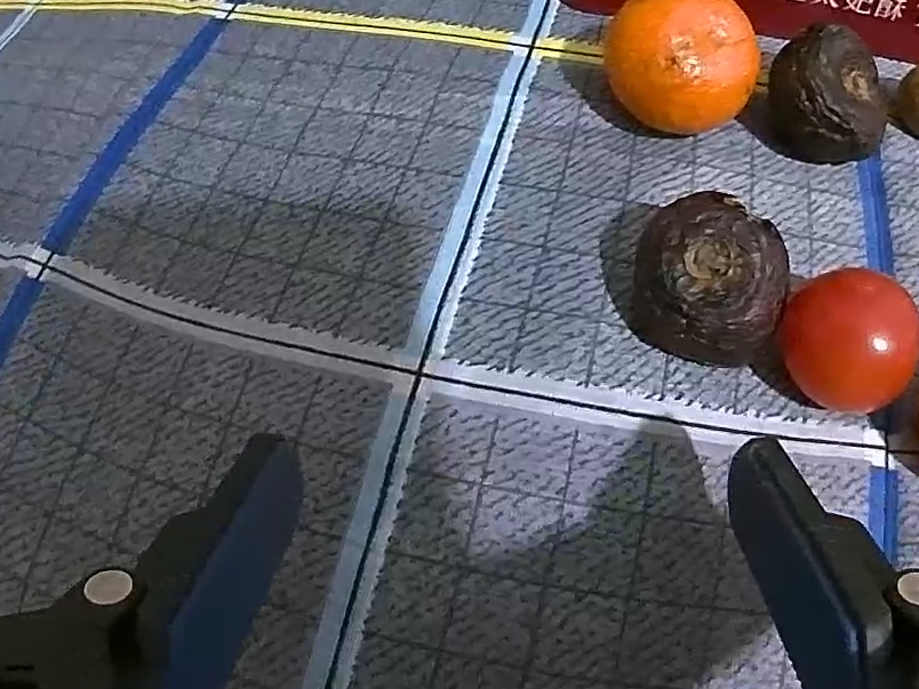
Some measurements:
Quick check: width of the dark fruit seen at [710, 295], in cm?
Just about 3.2 cm.
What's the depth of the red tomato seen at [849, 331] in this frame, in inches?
Depth: 4.9 in.
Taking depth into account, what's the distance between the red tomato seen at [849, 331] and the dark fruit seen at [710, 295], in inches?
I'd say 1.1 in.
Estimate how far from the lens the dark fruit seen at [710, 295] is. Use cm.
13.6 cm, roughly.
